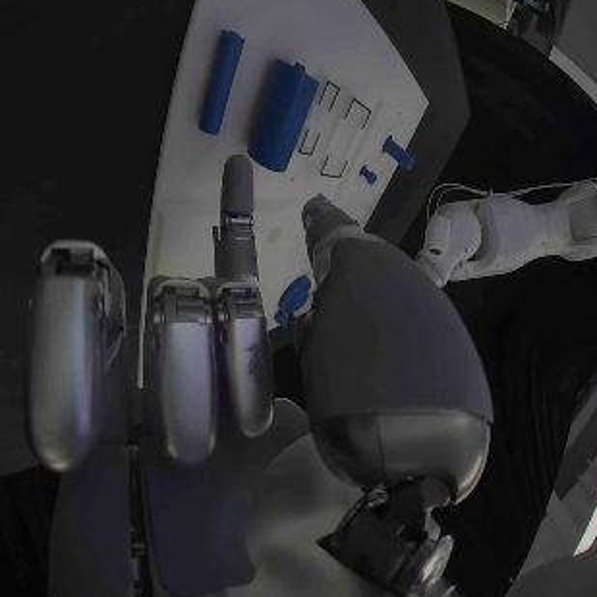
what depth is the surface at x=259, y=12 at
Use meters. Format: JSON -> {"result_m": 0.117}
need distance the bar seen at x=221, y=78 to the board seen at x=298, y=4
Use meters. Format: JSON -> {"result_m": 0.076}
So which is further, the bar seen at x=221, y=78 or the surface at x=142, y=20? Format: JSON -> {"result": "bar seen at x=221, y=78"}
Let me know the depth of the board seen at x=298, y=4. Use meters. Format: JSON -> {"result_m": 0.128}
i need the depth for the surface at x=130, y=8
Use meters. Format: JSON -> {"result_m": 0.074}
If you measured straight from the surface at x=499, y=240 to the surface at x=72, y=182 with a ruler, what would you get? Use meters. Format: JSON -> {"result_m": 0.560}
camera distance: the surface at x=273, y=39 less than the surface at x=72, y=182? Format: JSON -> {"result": false}
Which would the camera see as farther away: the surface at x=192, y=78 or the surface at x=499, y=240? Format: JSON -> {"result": "surface at x=499, y=240"}
